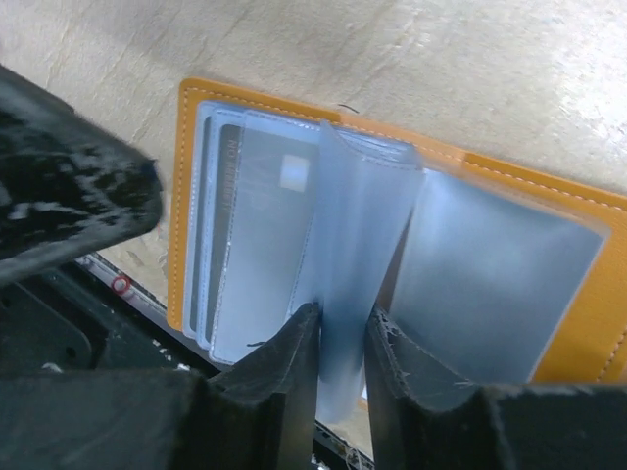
Prompt: Does the claw lie to the left of the dark card here?
(A) No
(B) Yes
Response: (A) No

Prompt: How should the dark card seen at (226,167) be displaced, using the camera's left/right, up/down and forward/back directions, so that it sits where the chip seen at (289,176) is?
(A) 0.9 inches right, 0.2 inches down and 0.2 inches back
(B) 0.9 inches left, 0.2 inches down and 0.2 inches back
Response: (A) 0.9 inches right, 0.2 inches down and 0.2 inches back

